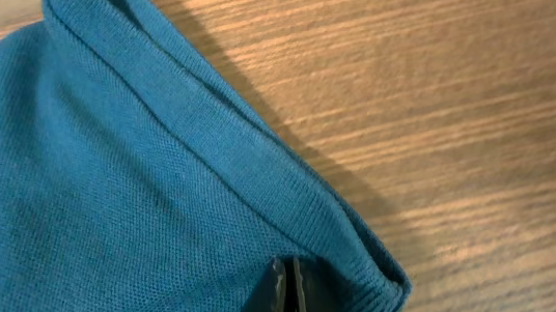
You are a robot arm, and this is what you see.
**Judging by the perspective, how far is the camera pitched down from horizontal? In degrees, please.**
About 70 deg.

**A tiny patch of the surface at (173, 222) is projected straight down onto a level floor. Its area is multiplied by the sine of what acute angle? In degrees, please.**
About 85 deg.

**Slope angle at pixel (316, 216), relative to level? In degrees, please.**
About 21 deg.

